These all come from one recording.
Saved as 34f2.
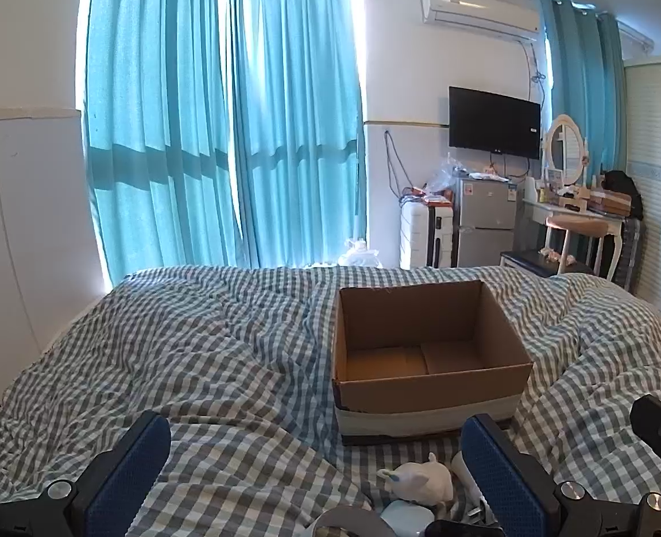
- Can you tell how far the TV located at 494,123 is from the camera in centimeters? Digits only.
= 213
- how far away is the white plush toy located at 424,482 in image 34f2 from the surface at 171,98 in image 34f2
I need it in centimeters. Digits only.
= 172
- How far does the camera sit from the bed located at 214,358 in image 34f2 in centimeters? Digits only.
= 41
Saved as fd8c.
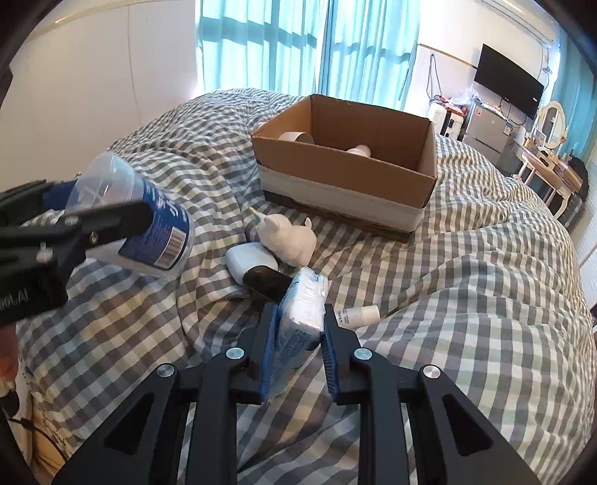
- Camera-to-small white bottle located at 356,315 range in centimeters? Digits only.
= 20
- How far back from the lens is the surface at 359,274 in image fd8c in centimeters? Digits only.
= 24
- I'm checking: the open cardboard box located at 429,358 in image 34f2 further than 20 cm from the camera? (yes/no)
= Yes
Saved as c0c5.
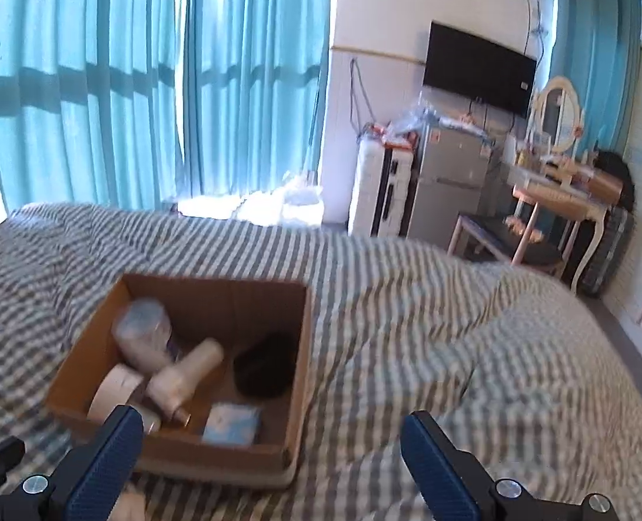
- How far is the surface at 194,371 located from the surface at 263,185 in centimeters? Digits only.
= 222
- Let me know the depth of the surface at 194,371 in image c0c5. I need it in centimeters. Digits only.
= 36
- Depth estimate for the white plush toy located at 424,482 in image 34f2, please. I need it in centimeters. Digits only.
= 27
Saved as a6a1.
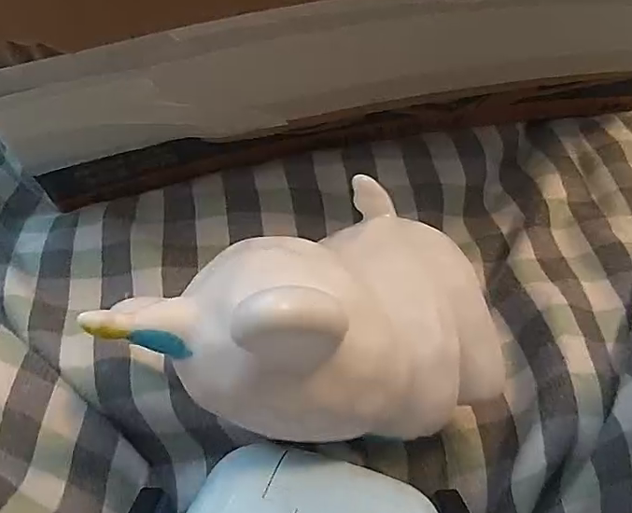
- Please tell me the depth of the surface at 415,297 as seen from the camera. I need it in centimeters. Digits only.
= 11
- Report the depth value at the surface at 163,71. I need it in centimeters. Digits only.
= 13
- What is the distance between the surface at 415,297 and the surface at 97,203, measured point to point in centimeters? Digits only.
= 11
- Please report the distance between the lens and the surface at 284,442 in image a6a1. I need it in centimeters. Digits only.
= 11
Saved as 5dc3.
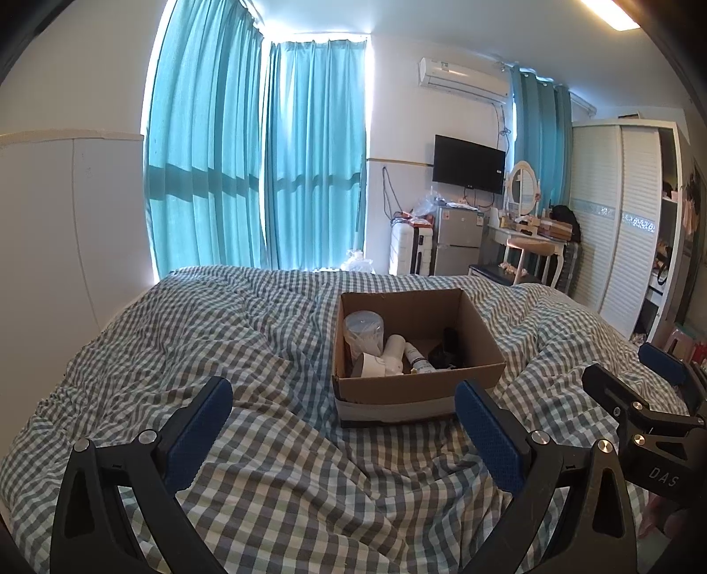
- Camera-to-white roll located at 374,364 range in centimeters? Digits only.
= 34
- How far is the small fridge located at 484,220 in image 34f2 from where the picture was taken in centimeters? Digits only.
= 204
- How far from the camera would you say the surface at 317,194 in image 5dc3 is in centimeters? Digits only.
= 230
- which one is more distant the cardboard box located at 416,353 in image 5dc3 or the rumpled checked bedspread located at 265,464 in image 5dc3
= cardboard box
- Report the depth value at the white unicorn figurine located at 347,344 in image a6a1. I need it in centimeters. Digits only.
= 9
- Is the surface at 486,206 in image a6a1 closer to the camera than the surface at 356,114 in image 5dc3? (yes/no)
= Yes
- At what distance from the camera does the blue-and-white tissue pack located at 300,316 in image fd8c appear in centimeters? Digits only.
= 10
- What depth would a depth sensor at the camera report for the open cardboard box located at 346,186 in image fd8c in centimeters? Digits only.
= 25
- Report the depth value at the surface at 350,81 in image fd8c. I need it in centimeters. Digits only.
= 182
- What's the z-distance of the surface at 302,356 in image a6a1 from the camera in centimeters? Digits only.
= 9
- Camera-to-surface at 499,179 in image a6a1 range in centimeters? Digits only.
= 18
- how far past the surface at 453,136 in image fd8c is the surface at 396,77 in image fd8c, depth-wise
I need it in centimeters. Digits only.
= 24
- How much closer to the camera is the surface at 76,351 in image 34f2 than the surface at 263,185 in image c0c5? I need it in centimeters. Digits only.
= 193
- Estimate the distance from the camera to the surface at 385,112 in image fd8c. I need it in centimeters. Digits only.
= 31
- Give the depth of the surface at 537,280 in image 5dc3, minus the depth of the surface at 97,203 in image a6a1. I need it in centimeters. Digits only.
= 140
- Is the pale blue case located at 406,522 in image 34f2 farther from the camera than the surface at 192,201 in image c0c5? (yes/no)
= No
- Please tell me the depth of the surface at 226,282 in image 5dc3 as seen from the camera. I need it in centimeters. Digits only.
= 70
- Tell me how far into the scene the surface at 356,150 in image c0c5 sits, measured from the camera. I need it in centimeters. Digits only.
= 224
